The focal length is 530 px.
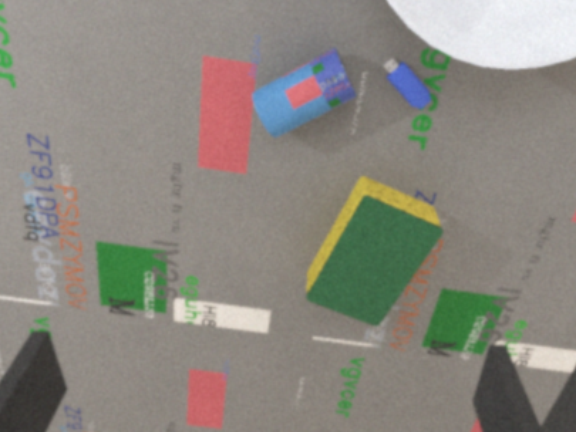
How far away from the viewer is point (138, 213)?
0.423m

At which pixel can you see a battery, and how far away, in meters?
(305, 94), 0.339 meters

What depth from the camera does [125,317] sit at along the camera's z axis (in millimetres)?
474

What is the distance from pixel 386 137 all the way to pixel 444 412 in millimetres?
296

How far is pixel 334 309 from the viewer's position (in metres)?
0.410

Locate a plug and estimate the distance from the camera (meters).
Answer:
[407, 83], 0.359 meters

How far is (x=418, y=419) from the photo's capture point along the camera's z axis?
1.704ft

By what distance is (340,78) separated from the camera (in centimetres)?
33.3

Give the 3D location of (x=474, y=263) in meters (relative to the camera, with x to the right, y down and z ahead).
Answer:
(0.152, 0.039, 0.429)

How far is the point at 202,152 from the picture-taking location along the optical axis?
39.6 cm

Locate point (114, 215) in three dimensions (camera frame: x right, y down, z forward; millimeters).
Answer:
(-137, 0, 425)

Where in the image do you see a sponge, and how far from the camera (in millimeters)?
(371, 252), 384 millimeters

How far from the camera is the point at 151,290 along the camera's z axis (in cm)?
45.8

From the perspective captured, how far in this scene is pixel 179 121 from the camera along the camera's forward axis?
1.267 feet
